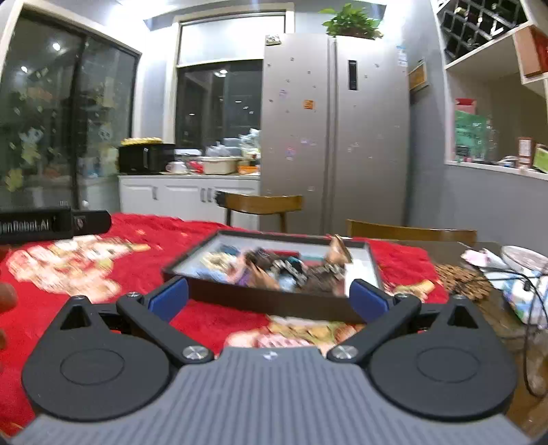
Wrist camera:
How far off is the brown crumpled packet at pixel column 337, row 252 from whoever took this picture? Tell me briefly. Estimated at 1.5 feet.
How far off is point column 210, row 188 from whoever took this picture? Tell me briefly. Estimated at 6.5 feet.
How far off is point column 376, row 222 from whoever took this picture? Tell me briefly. Estimated at 5.0 feet.
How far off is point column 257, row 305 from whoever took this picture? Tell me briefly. Estimated at 1.1 feet.
